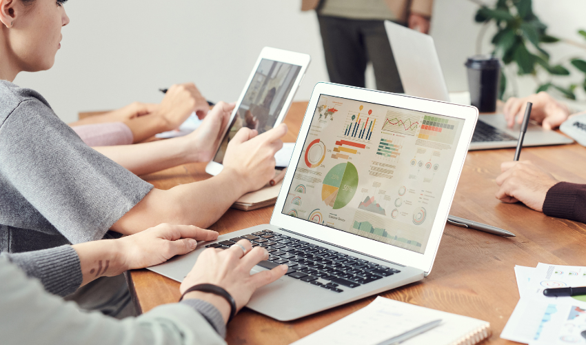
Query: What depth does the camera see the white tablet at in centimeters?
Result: 120.2
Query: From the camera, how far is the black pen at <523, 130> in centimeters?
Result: 116.8
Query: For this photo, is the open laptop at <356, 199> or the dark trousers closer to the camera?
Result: open laptop
